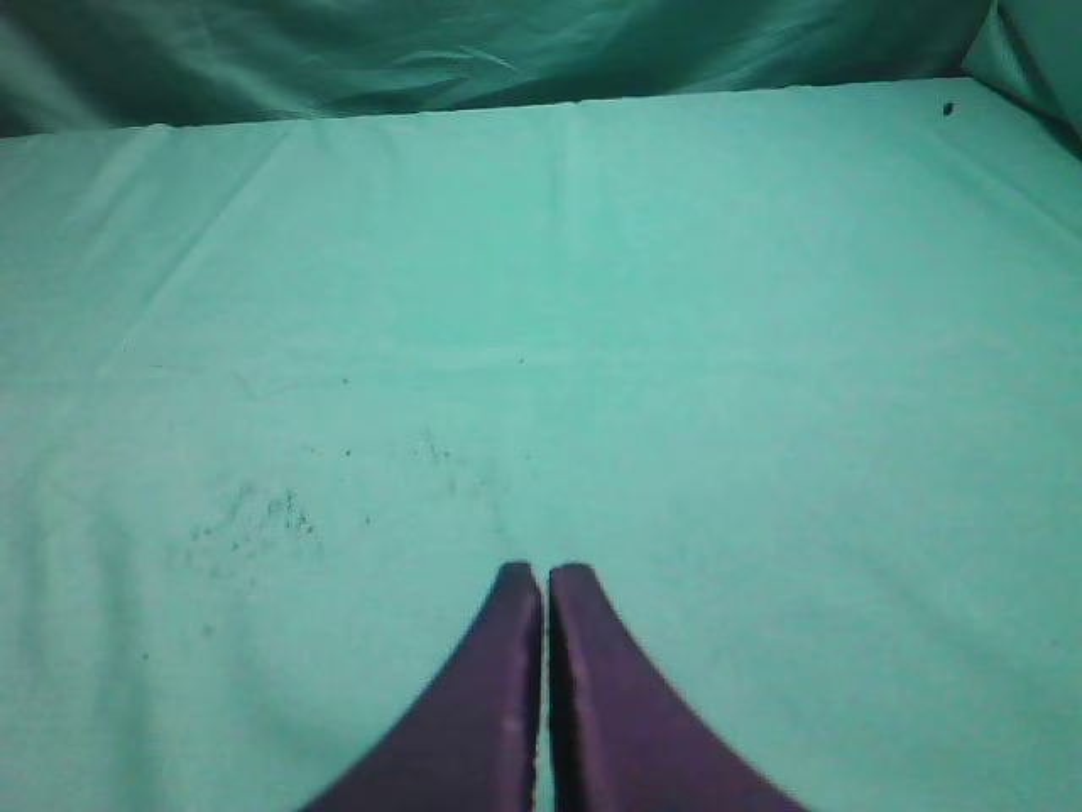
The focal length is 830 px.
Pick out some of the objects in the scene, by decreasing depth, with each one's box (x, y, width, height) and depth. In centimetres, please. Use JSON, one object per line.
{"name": "green cloth", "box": [0, 0, 989, 135], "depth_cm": 72.7}
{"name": "green cloth", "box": [0, 80, 1082, 732], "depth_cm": 37.0}

